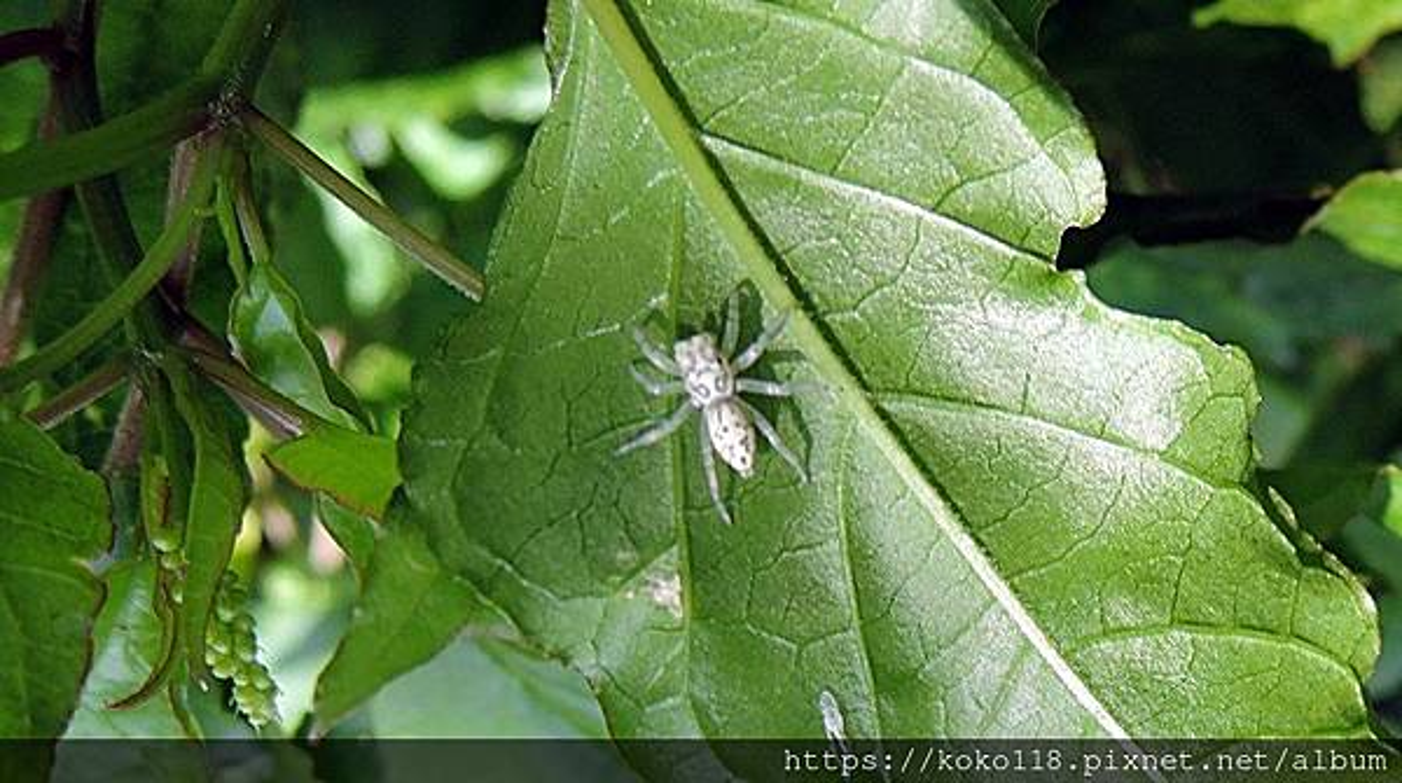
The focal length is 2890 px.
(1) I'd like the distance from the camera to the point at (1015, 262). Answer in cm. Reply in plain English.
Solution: It's roughly 16.3 cm from the lens.
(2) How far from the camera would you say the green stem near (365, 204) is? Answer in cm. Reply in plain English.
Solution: It's roughly 16.8 cm from the lens.
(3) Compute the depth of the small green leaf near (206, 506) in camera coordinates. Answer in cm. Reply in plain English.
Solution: That's 15.9 cm.
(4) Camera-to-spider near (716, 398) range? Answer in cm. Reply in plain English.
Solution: That's 16.3 cm.
